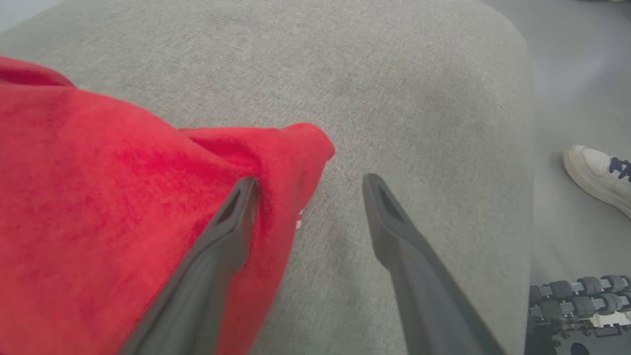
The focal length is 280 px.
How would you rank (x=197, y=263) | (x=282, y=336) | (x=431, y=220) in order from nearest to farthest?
(x=197, y=263) → (x=282, y=336) → (x=431, y=220)

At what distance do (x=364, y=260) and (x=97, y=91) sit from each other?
20.8cm

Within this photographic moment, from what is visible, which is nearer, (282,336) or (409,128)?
(282,336)

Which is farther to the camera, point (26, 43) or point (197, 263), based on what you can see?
point (26, 43)

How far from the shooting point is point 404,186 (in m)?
0.18

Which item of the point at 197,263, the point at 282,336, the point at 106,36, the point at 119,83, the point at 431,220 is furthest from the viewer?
the point at 106,36

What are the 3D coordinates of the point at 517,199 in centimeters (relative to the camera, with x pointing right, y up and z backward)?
(13.9, -1.6, -18.9)

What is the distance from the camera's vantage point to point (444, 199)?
180 mm

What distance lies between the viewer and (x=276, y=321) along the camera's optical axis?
5.16 inches

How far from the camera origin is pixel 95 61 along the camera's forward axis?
20.9 centimetres

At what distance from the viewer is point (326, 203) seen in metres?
0.16

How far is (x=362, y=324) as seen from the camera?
137mm

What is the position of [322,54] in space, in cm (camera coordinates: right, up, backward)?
(0.6, 10.6, -23.7)

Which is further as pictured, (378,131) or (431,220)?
(378,131)

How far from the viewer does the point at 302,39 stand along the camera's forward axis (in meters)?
0.25

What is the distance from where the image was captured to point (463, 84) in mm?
244

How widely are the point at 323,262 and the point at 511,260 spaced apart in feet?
0.38

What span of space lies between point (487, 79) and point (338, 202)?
0.20 meters

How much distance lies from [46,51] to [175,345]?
28.0 centimetres

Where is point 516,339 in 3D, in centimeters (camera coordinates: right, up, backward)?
(10.3, -8.3, -14.1)

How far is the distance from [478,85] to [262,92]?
0.19 m

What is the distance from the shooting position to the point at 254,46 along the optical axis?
23.3 centimetres

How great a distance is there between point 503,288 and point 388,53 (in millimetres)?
205
